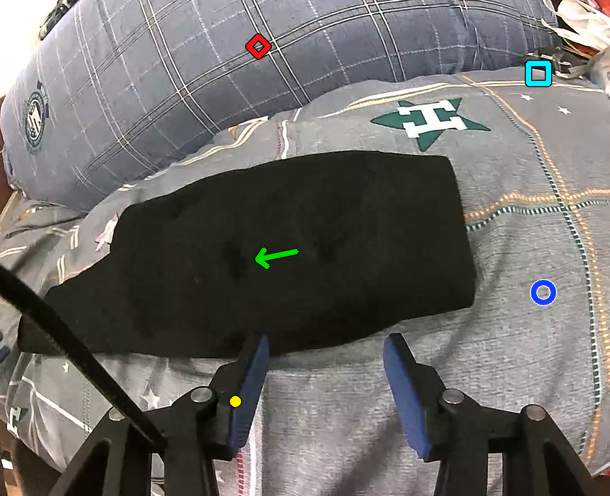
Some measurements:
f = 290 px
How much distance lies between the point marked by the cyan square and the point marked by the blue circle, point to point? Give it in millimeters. 365 mm.
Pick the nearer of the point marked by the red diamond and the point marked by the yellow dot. The point marked by the yellow dot.
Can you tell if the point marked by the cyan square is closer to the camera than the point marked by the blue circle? No.
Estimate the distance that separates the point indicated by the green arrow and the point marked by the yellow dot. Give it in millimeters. 105 mm.
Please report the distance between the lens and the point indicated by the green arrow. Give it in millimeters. 174 mm.
